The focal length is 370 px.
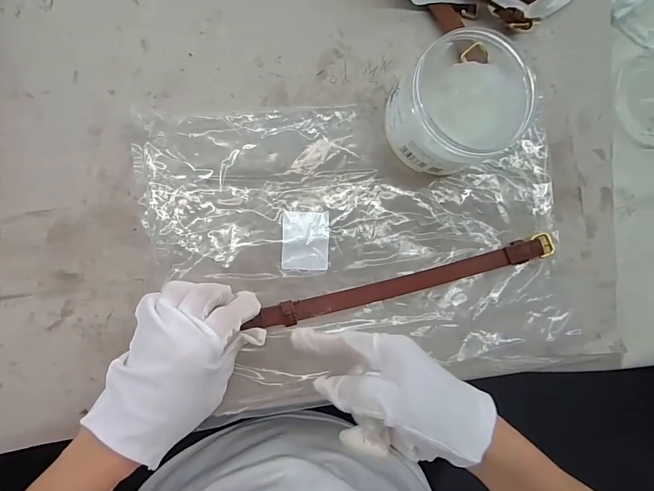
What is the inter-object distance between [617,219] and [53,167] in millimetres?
520

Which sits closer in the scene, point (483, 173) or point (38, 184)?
point (38, 184)

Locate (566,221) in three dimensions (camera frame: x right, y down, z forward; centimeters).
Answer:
(22.5, -2.3, 37.3)

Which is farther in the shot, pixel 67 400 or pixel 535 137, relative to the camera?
pixel 535 137

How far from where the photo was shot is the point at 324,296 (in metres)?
0.317

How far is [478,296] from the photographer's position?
0.347 metres

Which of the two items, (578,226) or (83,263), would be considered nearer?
(83,263)

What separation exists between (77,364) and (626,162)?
53.8cm

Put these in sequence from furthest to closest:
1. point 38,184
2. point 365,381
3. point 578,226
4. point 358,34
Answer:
1. point 578,226
2. point 358,34
3. point 38,184
4. point 365,381

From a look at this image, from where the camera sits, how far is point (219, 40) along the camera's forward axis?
1.027 feet

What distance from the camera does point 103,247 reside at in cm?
28.1

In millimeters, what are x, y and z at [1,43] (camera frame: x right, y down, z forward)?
(-257, -159, 273)

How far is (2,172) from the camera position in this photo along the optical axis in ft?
0.874

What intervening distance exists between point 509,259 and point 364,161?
157 mm

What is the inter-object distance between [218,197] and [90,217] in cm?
10.1

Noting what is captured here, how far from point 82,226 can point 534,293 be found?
39.3 centimetres

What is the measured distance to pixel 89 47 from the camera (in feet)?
0.939

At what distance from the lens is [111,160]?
11.21 inches

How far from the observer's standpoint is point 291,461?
352mm

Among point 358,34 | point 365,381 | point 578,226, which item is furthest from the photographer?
point 578,226

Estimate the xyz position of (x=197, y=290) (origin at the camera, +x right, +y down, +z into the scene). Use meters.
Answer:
(-0.093, 0.032, 0.258)

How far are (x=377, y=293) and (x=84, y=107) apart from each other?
0.285 m

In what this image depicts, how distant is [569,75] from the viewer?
380 mm
